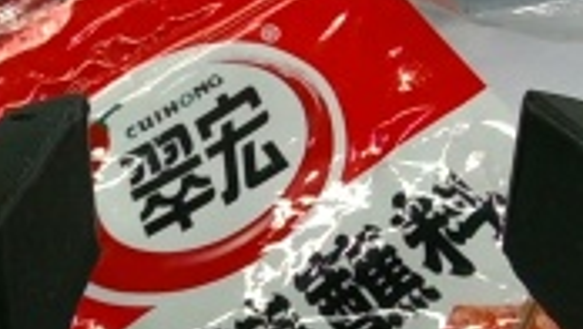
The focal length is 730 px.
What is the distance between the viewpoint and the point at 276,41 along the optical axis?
0.666ft

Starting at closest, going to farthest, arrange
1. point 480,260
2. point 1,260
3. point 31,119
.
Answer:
point 1,260
point 31,119
point 480,260

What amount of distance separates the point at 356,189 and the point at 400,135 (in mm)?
20

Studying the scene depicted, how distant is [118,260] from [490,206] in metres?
0.092

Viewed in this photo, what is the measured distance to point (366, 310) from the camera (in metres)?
0.169

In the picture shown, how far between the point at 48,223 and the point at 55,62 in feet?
0.396

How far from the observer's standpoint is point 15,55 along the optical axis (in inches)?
7.76

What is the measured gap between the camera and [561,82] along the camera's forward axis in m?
0.230

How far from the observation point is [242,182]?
7.38 inches

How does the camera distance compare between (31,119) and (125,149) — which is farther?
(125,149)

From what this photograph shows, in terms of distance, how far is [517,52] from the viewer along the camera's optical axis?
0.236 meters

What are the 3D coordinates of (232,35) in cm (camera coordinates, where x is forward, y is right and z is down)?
(20.3, -1.7, -3.6)

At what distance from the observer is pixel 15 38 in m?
0.198

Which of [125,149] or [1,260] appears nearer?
[1,260]

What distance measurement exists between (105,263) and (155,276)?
13mm

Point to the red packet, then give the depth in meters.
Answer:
[269,263], 0.177 meters

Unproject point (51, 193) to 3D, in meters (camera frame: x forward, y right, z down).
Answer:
(0.089, -0.030, 0.004)

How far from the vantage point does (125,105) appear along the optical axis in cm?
19.4
